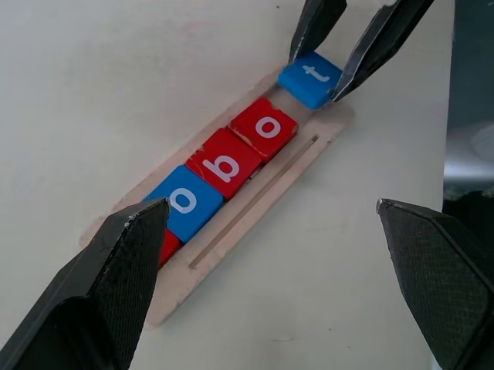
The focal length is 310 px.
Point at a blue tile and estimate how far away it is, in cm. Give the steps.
Pixel: (196, 200)
Edges: (163, 180), (205, 222)
Span in the image = sqrt((205 - 163)^2 + (222 - 180)^2) = 59 px
Actual span: about 3.1 cm
Depth = focal length * actual span / span in the image = 310 * 3.1 / 59 = 16.3 cm
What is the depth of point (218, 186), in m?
0.158
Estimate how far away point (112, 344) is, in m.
0.062
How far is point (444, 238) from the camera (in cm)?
6.9
